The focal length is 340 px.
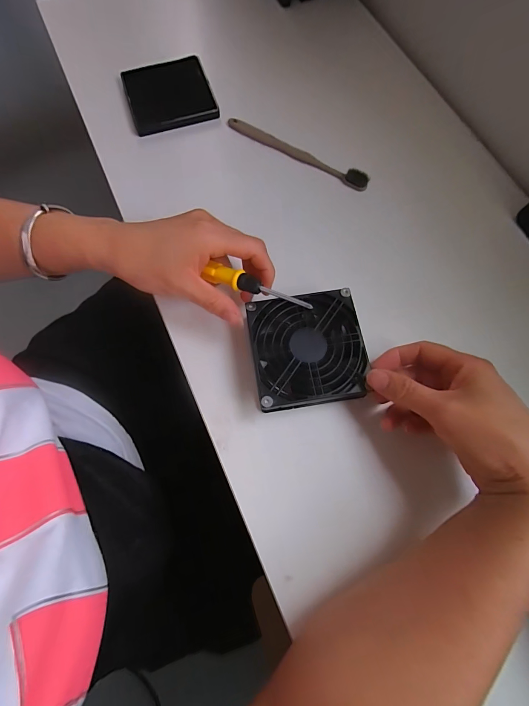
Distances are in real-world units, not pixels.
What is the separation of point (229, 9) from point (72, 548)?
69.3 cm

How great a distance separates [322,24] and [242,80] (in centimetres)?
13.2

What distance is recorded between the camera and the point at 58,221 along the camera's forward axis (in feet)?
0.890

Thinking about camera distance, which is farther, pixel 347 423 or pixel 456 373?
pixel 347 423

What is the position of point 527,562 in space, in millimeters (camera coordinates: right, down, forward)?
(137, 109, 177)

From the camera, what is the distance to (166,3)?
500mm

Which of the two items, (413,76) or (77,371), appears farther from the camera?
(77,371)

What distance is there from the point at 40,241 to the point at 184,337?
136 mm

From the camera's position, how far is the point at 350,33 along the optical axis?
47.5 cm

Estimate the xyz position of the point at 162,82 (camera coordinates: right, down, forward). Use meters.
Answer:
(-0.124, -0.331, 0.417)

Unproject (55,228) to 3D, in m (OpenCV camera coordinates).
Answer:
(-0.165, -0.099, 0.270)

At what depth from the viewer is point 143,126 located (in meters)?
0.392

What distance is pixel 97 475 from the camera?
1.223ft

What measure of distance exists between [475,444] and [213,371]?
0.670ft

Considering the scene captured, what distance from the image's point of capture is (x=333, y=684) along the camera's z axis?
18.6cm

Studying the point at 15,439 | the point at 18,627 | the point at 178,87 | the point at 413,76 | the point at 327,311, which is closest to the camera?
the point at 18,627

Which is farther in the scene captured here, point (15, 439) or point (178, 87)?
point (178, 87)

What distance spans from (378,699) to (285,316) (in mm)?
242

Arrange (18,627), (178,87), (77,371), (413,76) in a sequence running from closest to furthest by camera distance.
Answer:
(18,627) → (178,87) → (413,76) → (77,371)

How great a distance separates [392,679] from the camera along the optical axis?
0.581 feet

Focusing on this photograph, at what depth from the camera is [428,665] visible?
175mm

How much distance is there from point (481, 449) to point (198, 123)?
432 mm

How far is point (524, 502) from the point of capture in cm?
19.1
